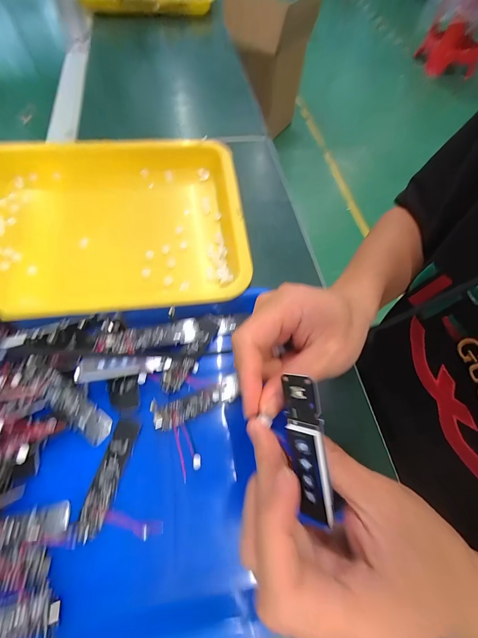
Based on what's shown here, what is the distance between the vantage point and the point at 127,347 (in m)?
0.26

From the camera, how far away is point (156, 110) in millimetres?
1028

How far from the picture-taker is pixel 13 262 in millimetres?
316

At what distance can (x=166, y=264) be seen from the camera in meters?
0.33

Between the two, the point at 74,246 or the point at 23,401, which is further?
the point at 74,246

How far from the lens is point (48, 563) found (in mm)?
195

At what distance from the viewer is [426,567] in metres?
0.12

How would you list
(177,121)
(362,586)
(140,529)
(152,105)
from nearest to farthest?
(362,586)
(140,529)
(152,105)
(177,121)

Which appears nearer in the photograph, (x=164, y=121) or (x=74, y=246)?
(x=74, y=246)

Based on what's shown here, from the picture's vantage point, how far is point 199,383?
258 mm

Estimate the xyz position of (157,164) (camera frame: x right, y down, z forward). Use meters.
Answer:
(-0.110, -0.209, 0.390)

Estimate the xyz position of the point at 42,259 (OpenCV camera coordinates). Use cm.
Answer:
(-21.7, -6.5, 31.9)

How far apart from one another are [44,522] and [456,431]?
14.34 inches

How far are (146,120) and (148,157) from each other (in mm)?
980

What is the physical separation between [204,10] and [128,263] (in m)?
0.87

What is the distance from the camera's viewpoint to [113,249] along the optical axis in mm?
331

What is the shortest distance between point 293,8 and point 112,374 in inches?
84.49

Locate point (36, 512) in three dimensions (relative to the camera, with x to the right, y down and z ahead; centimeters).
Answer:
(-14.4, 13.8, 20.7)

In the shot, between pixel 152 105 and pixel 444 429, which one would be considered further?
pixel 152 105

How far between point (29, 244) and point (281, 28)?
1.92 meters

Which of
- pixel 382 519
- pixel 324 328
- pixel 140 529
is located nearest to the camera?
pixel 382 519

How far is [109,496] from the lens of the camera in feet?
0.71

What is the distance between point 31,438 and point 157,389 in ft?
0.31
